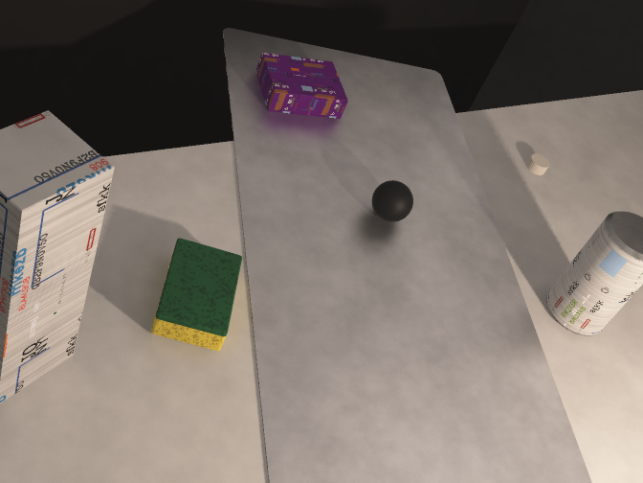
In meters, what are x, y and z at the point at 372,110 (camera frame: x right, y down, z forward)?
(0.061, -0.155, 1.044)

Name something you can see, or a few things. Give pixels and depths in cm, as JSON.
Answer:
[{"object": "ball", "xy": [392, 200], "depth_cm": 88.3}, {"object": "can", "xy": [606, 272], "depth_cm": 83.2}, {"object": "sponge", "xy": [197, 295], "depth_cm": 72.9}, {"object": "cap", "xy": [538, 164], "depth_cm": 106.0}]

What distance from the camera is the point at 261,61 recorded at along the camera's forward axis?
1.00 meters

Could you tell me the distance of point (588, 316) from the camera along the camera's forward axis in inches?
34.17

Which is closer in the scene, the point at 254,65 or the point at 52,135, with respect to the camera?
the point at 52,135

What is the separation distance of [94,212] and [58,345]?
0.14 metres

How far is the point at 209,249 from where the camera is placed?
769 millimetres

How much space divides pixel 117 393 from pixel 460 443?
0.950 feet

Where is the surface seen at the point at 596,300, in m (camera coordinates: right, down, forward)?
(0.268, 0.057, 0.853)

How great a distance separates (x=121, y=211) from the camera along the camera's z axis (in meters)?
0.80

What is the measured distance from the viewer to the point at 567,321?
34.71 inches

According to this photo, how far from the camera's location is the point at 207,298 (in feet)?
2.40

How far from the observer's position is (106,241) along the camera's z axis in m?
0.77

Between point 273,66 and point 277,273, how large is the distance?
0.29 meters

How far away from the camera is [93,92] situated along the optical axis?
119.6cm

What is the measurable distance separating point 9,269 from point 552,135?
0.80 m
